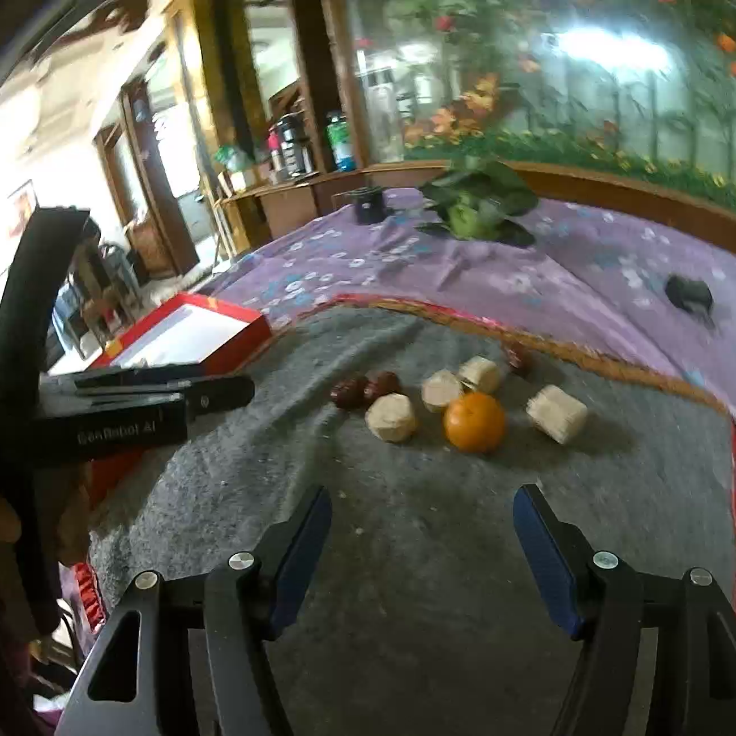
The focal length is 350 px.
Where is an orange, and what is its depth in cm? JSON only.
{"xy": [475, 418], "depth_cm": 18.5}
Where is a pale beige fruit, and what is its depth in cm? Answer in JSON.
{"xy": [440, 389], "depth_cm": 22.0}
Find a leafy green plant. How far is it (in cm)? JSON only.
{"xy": [475, 197], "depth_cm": 37.4}
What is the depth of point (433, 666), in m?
0.121
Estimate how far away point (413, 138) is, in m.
1.164
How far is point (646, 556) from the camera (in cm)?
13.7
